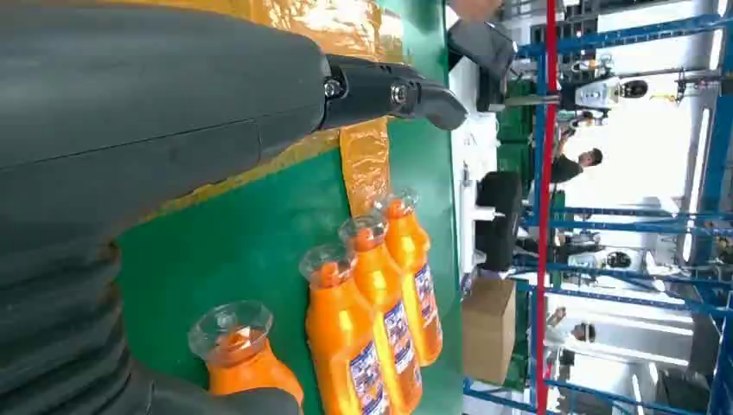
What's the range from the camera to the spot at (226,354)? (in mm) Digits only. 284
Is it more than 200 mm from the camera to the spot at (270,303)? Yes
Is the camera more than 8000 mm away from the spot at (570,58)? No
I'd like to know the distance between the spot at (226,354) and the spot at (270,303). (in mm) Digits only. 90
